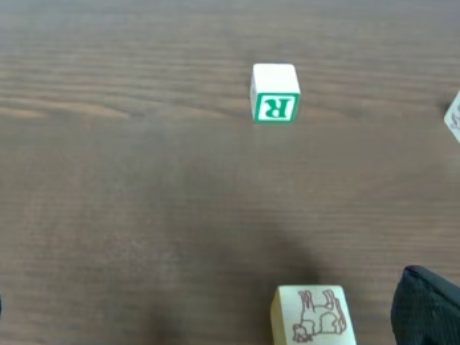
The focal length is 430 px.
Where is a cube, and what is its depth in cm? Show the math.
Pixel: (276, 93)
Endpoints: (275, 64), (275, 122)
Apparent size = 122 − 64 = 58 px
Real size ≈ 4.2 cm
Distance from the camera = focal length × real size ÷ apparent size = 430 × 4.2 ÷ 58 = 31.1 cm
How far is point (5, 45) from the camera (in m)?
0.379
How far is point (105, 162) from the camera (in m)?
0.287
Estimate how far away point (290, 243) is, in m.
0.248
